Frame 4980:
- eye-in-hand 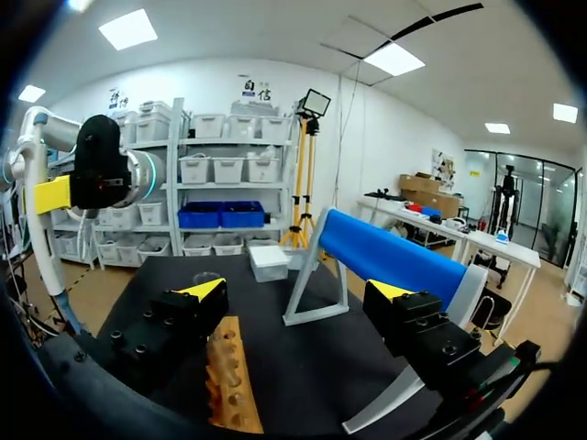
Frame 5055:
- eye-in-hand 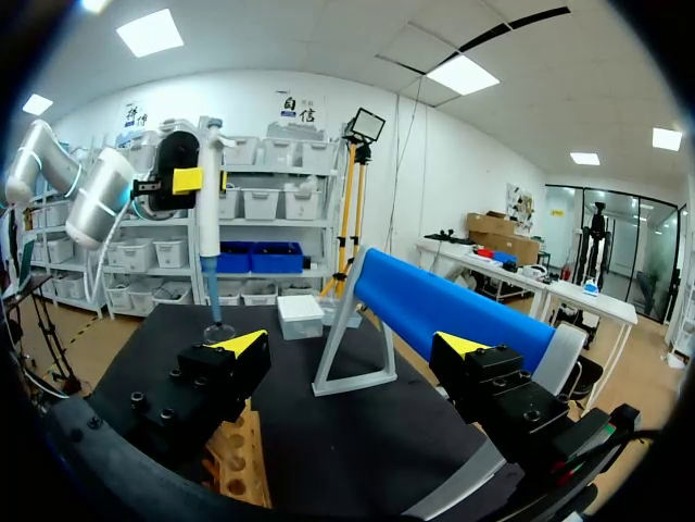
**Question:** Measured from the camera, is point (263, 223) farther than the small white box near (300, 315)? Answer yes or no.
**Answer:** yes

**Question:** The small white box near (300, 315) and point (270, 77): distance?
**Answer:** about 2.54 m

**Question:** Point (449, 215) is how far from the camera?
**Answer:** about 2.94 m

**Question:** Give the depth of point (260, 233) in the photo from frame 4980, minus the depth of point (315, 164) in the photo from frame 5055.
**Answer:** 0.65 m

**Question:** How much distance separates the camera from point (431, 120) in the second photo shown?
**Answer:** about 2.57 m

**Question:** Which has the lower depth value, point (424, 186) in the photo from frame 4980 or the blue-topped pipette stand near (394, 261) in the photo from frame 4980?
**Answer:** the blue-topped pipette stand near (394, 261) in the photo from frame 4980

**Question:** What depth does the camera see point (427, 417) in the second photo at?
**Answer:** about 0.30 m

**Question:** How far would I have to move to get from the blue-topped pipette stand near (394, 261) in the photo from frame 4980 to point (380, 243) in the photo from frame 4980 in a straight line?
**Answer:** about 0.03 m

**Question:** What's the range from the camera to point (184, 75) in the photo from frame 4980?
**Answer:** about 1.66 m

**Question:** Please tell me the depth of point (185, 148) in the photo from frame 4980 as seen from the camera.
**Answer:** about 1.78 m

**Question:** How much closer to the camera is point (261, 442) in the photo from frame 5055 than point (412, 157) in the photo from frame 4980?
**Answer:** 2.84 m

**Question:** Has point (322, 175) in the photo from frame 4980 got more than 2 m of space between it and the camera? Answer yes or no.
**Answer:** yes

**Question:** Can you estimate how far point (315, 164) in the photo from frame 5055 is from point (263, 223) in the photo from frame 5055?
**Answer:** about 0.62 m

